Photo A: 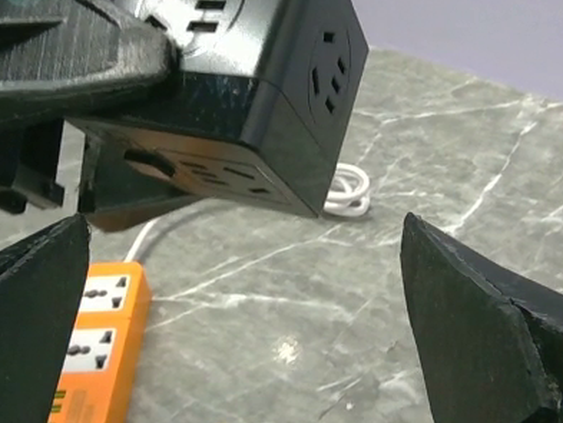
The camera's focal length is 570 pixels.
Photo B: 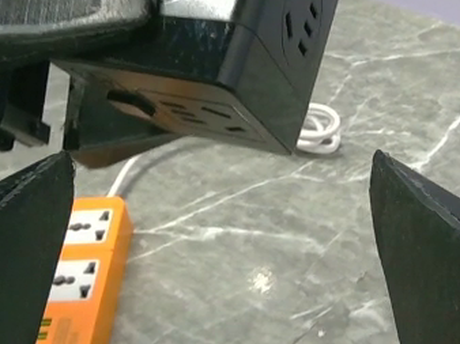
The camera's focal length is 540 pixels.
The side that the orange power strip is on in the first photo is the left.
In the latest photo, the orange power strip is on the left.
